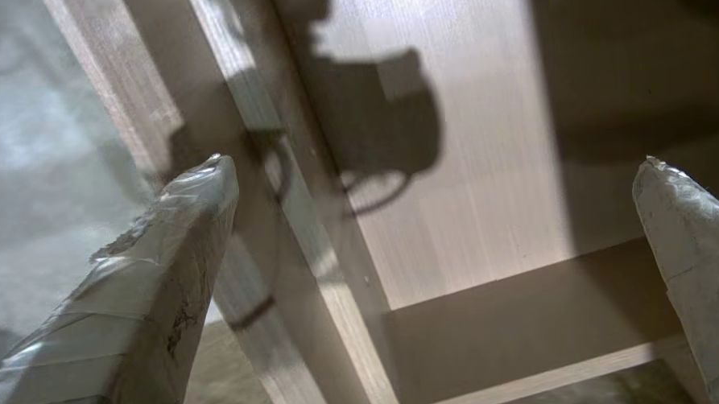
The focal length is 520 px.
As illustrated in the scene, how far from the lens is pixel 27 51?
2.102 ft

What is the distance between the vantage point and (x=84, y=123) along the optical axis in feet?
2.228

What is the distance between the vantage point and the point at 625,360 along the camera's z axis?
0.366 m

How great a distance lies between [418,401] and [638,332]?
0.563ft

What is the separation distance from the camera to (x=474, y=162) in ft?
1.432

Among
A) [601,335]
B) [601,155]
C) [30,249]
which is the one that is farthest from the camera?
[30,249]

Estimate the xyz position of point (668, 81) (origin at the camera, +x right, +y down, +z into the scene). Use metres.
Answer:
(0.250, -0.098, 0.406)

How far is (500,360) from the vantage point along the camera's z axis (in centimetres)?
39.6

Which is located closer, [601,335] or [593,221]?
[601,335]

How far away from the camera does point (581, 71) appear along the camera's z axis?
0.406 metres

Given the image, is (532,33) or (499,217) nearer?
(532,33)

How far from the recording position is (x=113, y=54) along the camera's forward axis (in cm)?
18.5

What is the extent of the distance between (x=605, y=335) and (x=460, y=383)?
0.115 m

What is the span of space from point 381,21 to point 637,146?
241 mm

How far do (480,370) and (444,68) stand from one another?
9.26 inches

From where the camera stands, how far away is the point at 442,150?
43.1 centimetres

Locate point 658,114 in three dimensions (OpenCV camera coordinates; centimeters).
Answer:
(24.8, -7.3, 41.9)

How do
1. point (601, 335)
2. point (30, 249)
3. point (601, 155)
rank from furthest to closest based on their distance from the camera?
point (30, 249)
point (601, 155)
point (601, 335)

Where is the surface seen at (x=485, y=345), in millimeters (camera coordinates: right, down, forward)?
(102, 116, 414)

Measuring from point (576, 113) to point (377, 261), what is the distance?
0.212 m

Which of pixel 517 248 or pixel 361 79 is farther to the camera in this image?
pixel 517 248

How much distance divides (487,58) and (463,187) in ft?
0.357

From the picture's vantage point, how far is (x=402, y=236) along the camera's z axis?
464 millimetres
